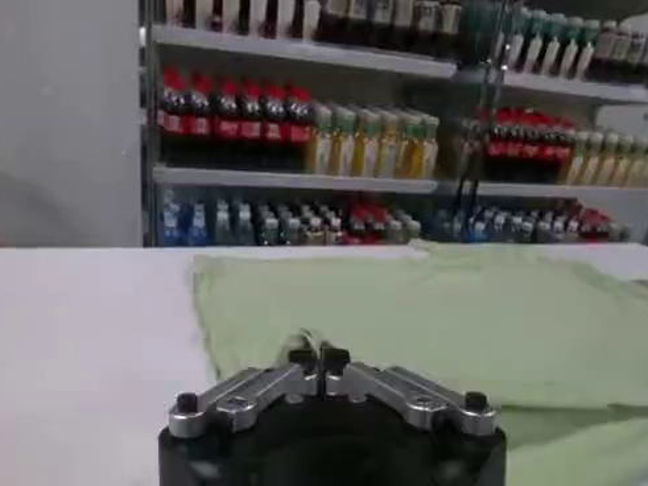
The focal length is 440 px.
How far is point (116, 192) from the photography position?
1.674m

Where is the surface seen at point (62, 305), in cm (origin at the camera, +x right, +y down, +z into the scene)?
(-23.5, 5.6, 37.2)

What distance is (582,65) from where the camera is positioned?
1.548m

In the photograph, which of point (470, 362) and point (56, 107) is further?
point (56, 107)

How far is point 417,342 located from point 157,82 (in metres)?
1.106

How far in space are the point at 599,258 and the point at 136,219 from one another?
158.4cm

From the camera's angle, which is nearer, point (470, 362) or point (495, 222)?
point (470, 362)

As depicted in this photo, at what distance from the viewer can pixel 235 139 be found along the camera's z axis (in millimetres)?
1224

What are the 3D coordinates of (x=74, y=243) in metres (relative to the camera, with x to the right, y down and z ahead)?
(-1.024, 0.002, 1.708)

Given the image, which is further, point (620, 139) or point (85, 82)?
point (620, 139)

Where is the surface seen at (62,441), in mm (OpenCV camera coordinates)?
(-153, 117, 241)

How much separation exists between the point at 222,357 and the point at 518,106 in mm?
1841

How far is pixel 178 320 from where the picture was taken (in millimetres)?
378

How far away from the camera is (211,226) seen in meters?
1.309

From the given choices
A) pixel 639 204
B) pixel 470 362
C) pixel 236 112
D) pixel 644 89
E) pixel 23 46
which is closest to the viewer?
pixel 470 362

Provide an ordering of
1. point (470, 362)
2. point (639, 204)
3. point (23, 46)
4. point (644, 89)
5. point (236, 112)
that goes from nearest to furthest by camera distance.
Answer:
point (470, 362) < point (236, 112) < point (23, 46) < point (644, 89) < point (639, 204)

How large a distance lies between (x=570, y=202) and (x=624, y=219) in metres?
0.789

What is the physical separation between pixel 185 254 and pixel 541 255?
1.717 ft

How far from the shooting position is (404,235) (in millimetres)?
1529

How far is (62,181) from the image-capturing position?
1.607m

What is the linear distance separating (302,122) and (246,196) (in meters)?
0.343

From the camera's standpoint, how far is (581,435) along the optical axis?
0.315 meters

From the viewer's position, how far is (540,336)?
445 millimetres
